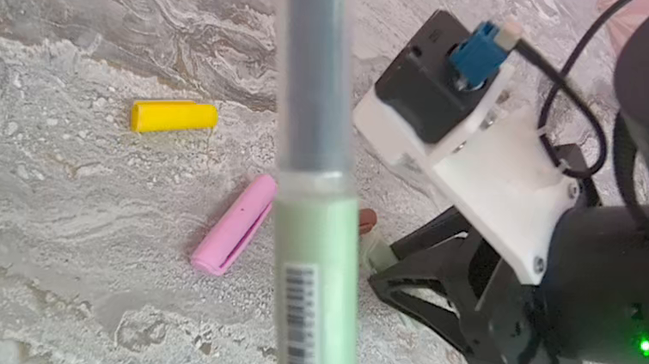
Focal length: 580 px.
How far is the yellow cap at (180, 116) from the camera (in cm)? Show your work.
Physical size ≈ 4.0 cm
Edge pixels: (131, 116), (217, 116)
Size in pixels = 217 - 131 = 86 px
Distance from the camera = focal length · physical size / size in pixels = 580 · 4.0 / 86 = 27.0 cm
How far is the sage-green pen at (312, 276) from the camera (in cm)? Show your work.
Physical size ≈ 1.1 cm
Edge pixels: (276, 277), (357, 276)
Size in pixels = √((357 - 276)² + (277 - 276)²) = 81 px
Distance from the camera = focal length · physical size / size in pixels = 580 · 1.1 / 81 = 7.9 cm
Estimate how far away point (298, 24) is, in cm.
7.3
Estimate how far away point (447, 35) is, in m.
0.217
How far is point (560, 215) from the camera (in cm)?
23.4
